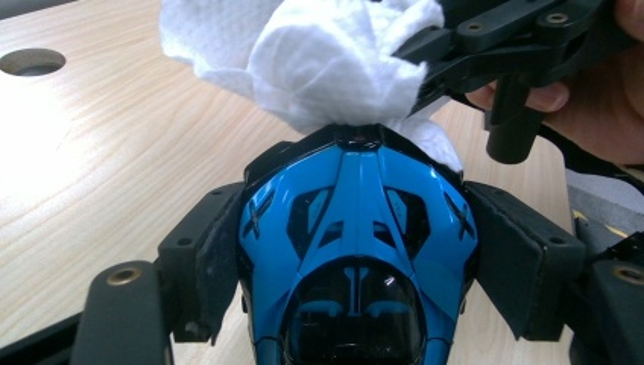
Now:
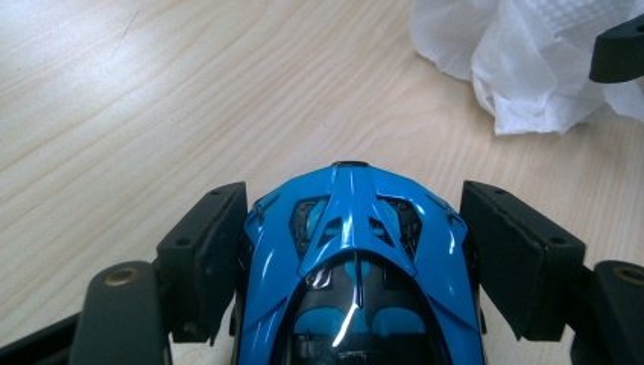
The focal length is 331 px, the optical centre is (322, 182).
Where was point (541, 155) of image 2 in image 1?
hidden
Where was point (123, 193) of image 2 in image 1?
[54, 264]
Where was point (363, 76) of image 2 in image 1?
[236, 172]
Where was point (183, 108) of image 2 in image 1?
[102, 201]
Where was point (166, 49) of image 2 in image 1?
[90, 159]
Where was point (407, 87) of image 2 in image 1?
hidden
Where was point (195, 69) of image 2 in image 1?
[112, 172]
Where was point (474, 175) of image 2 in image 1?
hidden
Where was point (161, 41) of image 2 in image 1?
[87, 153]
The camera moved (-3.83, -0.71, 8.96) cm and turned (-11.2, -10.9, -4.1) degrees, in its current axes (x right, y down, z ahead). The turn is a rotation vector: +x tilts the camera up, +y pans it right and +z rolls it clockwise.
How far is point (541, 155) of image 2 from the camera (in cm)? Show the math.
In image 1: hidden, so can't triangulate
Depth by eye ≈ 16.3 cm
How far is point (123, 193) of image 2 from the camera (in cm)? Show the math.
In image 1: (54, 264)
Lens distortion: small
Without the rotation = (54, 264) rotated by (11.2, 10.9, 4.1) degrees = (147, 177)
Disparity in x = 147 - 123 = 24 px
Pixels from centre = 147 - 322 = -175 px
Depth = (focal length × move right - pixels from centre × move ahead) / disparity = (331 × (-3.83) - (-175) × 8.96) / 24 = (-1267.73 - (-1568)) / 24 = 300.27 / 24 = 12.5 cm
